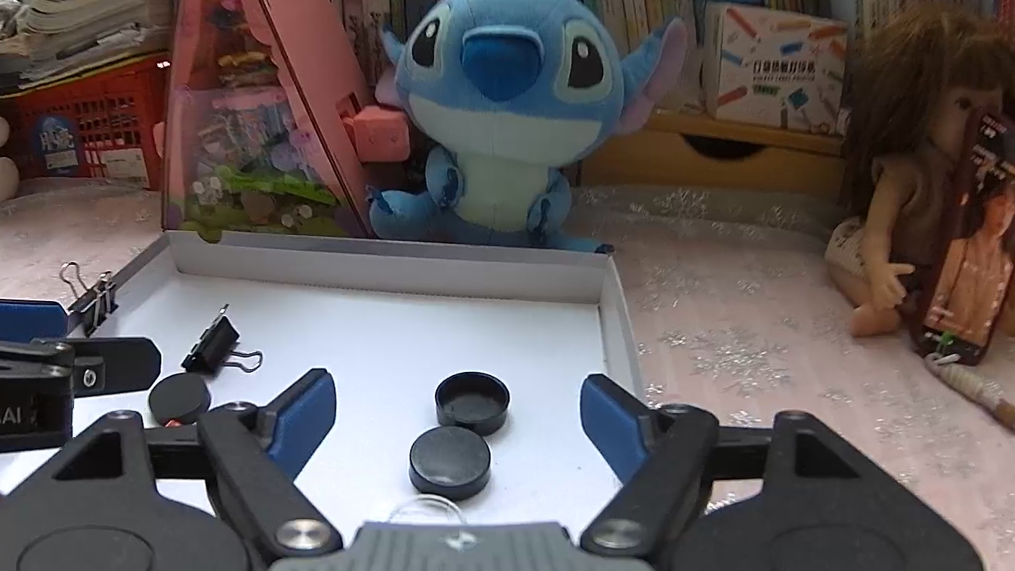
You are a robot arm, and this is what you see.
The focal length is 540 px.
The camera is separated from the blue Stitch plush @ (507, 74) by 0.293 m.
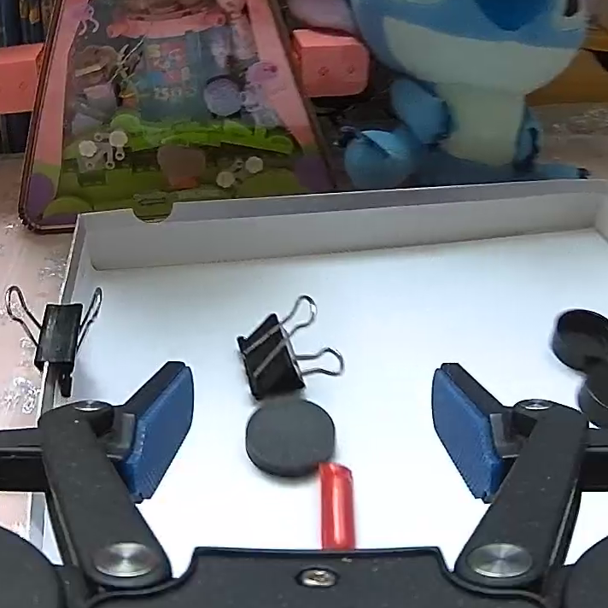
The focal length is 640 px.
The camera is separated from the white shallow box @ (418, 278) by 0.319 m.
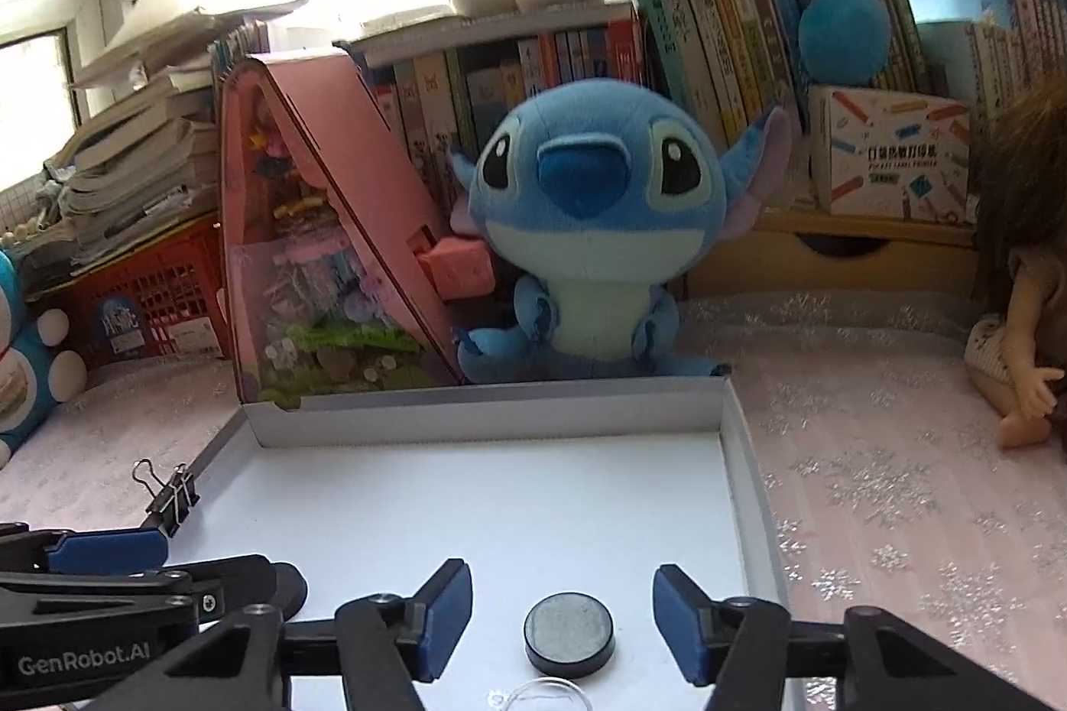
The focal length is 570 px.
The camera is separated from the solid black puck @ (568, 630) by 0.203 m.
